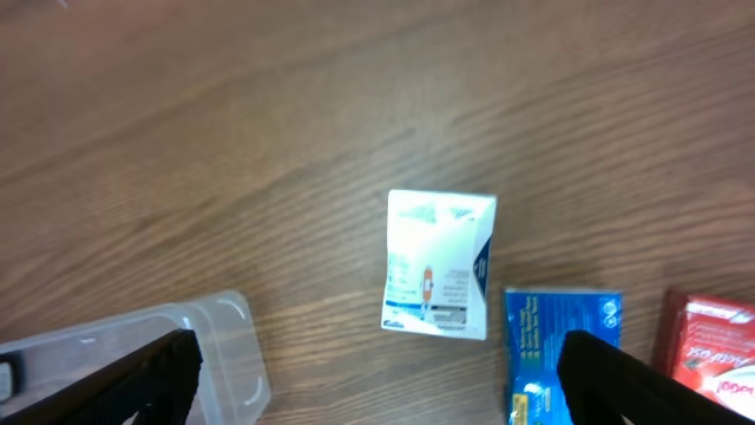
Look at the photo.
**How far off is the red box at (703, 353) from the hand's fingertips?**
304mm

**Give me the fingertip distance to the container at (66, 353).**
441mm

